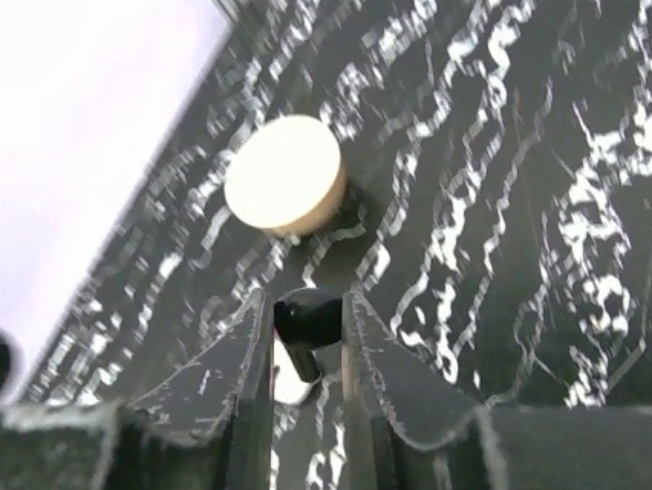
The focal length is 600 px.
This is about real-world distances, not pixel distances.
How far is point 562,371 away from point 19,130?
22.70 inches

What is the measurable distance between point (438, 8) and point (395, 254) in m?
0.296

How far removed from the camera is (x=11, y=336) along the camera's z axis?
677 mm

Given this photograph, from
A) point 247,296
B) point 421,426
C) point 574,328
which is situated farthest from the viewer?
point 247,296

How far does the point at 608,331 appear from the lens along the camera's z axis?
428 mm

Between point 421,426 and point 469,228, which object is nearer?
point 421,426

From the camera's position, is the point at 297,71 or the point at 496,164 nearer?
the point at 496,164

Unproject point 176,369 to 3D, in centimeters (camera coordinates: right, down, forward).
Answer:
(-14.3, 11.9, 57.4)

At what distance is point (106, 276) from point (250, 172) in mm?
231

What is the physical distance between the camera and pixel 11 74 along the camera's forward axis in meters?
0.612

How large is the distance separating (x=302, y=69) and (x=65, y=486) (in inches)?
27.28

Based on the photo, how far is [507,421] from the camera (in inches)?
1.38

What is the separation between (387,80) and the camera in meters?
0.628

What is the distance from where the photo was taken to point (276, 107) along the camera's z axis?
68.2 cm

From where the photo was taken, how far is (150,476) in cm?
4.5

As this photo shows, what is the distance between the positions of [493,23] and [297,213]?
0.289 meters

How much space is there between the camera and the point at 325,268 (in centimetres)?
55.4

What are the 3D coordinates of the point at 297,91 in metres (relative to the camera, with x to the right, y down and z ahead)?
(-0.032, -0.175, 0.679)

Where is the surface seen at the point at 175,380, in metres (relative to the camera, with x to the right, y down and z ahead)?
(-0.023, 0.021, 0.092)

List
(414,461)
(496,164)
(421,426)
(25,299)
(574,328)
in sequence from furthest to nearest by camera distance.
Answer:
(25,299), (496,164), (574,328), (421,426), (414,461)

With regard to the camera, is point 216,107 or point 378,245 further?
point 216,107

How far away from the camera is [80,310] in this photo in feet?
2.190

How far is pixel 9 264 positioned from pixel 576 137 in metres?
0.591
